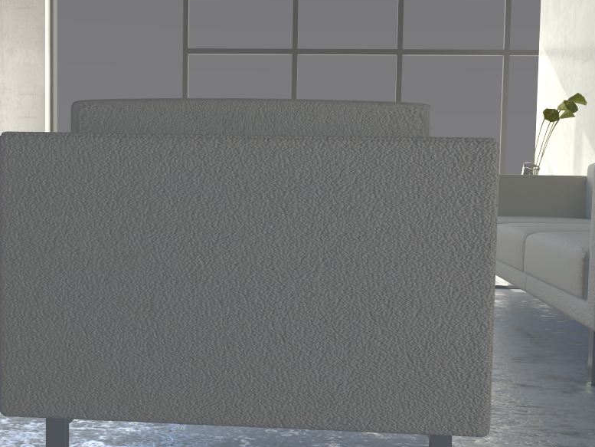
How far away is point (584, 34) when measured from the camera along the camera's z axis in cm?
421

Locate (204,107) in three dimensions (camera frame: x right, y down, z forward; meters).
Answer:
(-0.15, -0.18, 1.06)

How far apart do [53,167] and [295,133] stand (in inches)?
14.5

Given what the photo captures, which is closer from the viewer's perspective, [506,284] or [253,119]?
[253,119]

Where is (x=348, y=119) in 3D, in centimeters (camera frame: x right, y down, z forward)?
(8, -16, 105)

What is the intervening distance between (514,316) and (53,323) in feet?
7.13

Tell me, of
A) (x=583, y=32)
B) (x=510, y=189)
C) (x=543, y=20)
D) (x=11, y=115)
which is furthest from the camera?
(x=11, y=115)

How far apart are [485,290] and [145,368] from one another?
1.69 ft

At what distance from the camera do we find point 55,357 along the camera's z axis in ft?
3.38

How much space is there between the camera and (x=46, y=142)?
1.01 meters

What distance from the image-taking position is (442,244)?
38.8 inches

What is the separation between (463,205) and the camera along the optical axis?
98cm

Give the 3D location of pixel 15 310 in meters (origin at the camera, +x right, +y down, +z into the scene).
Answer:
(-0.43, 0.13, 1.03)

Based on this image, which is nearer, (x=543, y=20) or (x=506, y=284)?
(x=506, y=284)

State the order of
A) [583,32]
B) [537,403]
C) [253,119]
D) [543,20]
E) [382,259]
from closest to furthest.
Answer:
[382,259], [253,119], [537,403], [583,32], [543,20]

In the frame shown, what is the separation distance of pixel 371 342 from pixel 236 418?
0.23 metres

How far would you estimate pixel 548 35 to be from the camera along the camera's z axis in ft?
16.2

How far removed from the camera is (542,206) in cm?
351

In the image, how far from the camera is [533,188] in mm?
3509

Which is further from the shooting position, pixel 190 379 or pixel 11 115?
pixel 11 115

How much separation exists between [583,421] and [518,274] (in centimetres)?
102

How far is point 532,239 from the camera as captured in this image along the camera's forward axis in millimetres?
2305

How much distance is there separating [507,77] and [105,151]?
18.8 feet
